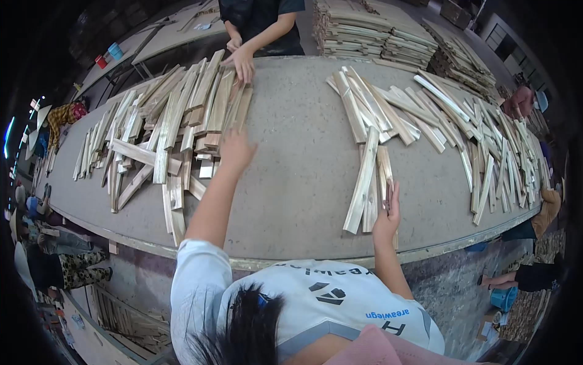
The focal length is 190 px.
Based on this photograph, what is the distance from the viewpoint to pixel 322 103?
2.359 feet

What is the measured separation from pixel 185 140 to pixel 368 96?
2.340ft

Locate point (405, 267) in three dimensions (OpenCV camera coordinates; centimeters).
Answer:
(100.9, 75.1, 131.6)

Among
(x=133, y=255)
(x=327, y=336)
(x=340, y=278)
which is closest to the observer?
(x=327, y=336)

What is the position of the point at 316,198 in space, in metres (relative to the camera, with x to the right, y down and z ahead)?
(0.080, 0.051, 0.605)

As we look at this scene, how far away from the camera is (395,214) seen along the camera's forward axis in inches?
15.16

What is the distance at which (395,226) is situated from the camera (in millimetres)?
382

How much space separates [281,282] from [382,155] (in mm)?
561

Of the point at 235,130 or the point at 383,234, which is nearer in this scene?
the point at 383,234

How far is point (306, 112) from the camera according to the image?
70.8 centimetres

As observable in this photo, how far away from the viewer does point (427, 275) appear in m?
1.282

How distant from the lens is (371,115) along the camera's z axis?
0.654m

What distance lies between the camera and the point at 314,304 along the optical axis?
0.222m

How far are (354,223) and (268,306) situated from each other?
38.5 centimetres

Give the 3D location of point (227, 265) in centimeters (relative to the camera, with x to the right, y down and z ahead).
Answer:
(-12.0, 15.7, 31.9)

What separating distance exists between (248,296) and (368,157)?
0.532 m

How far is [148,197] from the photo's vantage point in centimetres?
62.3

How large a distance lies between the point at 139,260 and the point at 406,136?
2.424 metres

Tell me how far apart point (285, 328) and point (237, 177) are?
1.128 ft

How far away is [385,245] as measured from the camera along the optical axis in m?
0.380

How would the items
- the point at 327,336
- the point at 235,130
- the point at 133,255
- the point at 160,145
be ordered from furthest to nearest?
the point at 133,255 > the point at 160,145 > the point at 235,130 > the point at 327,336

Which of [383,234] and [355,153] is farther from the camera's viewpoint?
[355,153]

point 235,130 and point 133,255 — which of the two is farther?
point 133,255
